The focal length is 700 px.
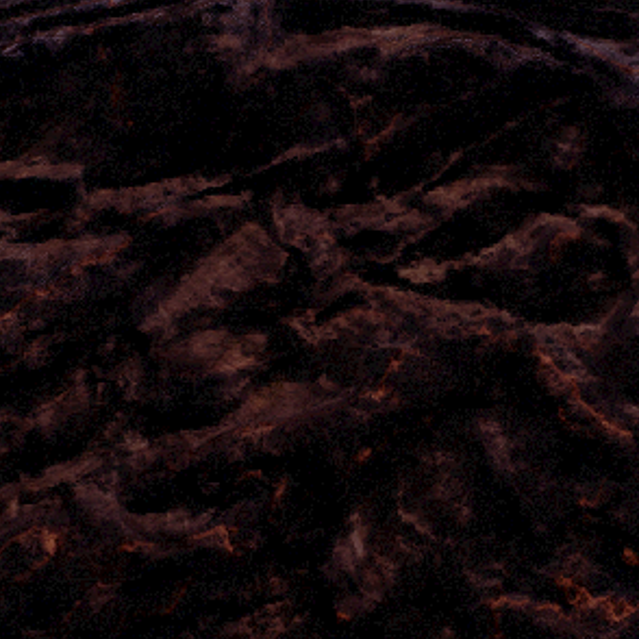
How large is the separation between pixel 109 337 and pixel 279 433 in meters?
0.59

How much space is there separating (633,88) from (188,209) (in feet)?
5.46

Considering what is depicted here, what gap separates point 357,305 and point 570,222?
0.72m

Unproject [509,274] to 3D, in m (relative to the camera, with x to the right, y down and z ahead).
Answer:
(0.55, -0.13, 1.95)

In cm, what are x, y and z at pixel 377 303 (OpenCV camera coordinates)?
(17, -4, 195)

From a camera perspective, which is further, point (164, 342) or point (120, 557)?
point (164, 342)

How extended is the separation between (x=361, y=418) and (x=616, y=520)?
635 millimetres

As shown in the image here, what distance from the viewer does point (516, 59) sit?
8.31 ft

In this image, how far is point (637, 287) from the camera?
186cm

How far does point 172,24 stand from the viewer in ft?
9.31

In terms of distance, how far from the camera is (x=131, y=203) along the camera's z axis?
234 centimetres

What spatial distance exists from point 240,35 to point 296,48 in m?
0.22

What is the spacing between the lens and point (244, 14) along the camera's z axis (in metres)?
2.81

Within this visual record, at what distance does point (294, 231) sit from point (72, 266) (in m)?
0.65

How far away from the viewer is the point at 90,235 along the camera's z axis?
7.48 ft

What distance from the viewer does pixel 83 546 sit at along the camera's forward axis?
5.15ft

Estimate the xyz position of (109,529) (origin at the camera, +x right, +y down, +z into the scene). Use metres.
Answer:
(-0.44, 0.46, 1.59)

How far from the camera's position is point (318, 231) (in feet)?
7.10

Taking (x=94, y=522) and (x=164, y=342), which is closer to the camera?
(x=94, y=522)

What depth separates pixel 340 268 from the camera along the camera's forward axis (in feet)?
6.75
